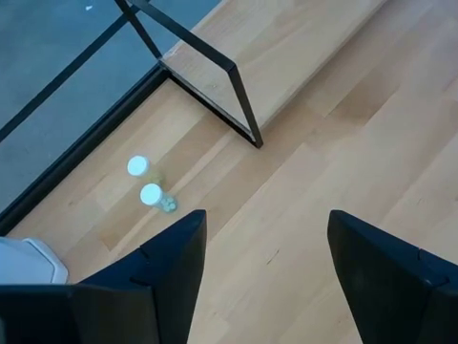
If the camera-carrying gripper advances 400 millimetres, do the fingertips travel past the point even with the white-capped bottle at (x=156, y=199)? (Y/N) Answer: Y.
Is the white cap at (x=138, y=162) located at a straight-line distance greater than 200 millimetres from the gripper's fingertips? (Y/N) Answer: Y.
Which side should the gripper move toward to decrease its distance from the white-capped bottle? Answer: Left.
